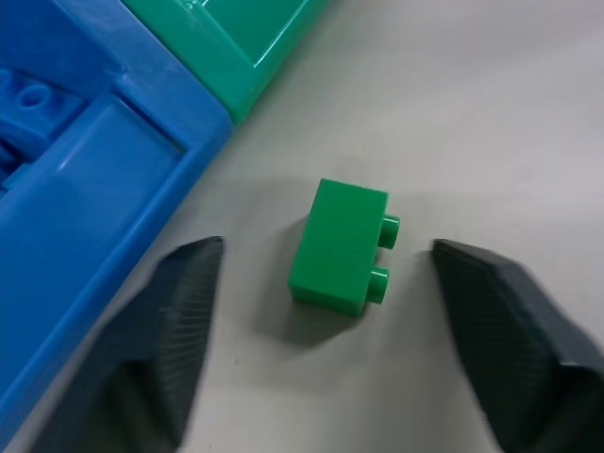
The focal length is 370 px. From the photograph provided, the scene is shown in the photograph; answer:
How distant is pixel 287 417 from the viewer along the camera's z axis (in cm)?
8.9

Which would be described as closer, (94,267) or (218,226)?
(94,267)

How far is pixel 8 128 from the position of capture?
9.2cm

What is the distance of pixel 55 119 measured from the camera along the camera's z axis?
3.54 inches

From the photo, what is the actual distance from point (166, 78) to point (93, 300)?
0.05m

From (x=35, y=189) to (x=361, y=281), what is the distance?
71mm

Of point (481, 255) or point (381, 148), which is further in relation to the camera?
point (381, 148)

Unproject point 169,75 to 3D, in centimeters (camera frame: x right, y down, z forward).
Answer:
(-3.0, -3.5, 8.4)

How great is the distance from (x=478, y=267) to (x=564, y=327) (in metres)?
0.02

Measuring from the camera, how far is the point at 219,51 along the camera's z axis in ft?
0.30

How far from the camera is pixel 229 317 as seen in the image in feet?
0.33

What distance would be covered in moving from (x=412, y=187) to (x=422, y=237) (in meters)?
0.02

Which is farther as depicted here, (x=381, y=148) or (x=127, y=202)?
(x=381, y=148)

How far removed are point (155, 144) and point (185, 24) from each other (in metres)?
0.03

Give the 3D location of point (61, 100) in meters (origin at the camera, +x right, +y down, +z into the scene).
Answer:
(-0.061, -0.032, 0.093)

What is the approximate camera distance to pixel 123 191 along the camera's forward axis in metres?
0.08

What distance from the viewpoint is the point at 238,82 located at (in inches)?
3.66

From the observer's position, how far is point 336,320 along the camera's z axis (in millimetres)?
100

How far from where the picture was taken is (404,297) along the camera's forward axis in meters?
0.10

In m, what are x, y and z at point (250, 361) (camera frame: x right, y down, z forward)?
(-0.013, 0.035, 0.096)
